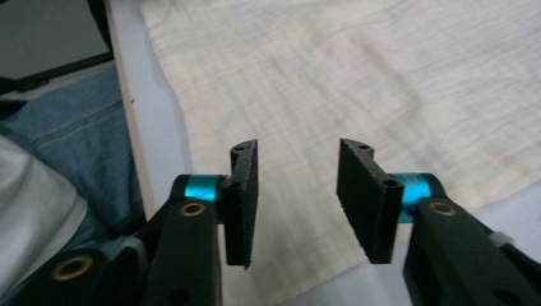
<question>If you stretched a string from the point at <489, 40> straight to the point at <378, 147>, how long would it be (inches)? No need to be exact.</question>
<answer>Looks like 5 inches.</answer>
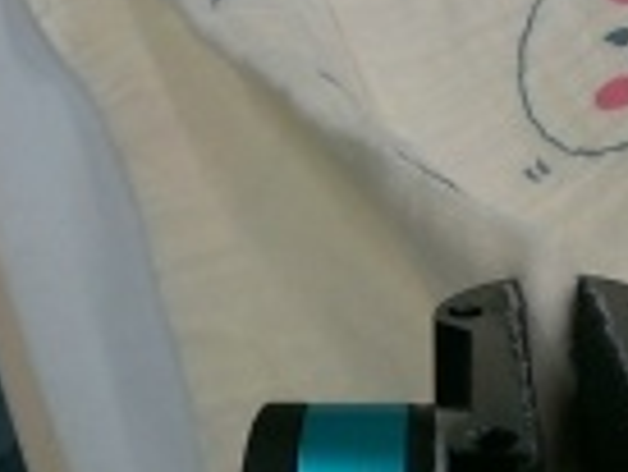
<question>If you stretched a string from the point at <2, 300> straight to the point at <231, 254>, how long would it be (inches)? No need to be exact.</question>
<answer>Looks like 2 inches.</answer>
